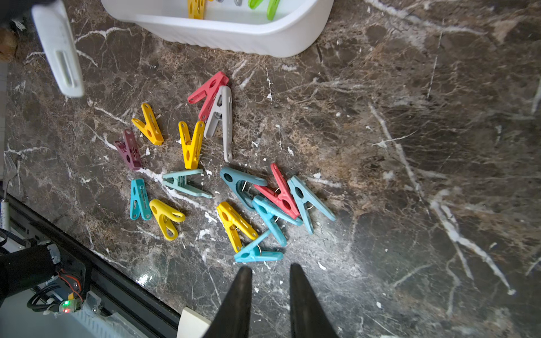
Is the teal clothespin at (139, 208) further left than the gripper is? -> yes
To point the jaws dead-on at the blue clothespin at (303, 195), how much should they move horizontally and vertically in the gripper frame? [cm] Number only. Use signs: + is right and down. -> [3.3, 2.1]
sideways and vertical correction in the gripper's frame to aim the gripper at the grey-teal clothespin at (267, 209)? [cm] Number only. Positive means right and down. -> [-0.3, 3.6]
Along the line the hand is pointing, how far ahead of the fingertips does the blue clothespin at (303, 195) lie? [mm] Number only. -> 97
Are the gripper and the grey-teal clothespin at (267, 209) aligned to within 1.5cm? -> no
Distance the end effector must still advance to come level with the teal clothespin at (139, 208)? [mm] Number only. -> 148
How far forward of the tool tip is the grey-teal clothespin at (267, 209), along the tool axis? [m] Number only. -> 0.095
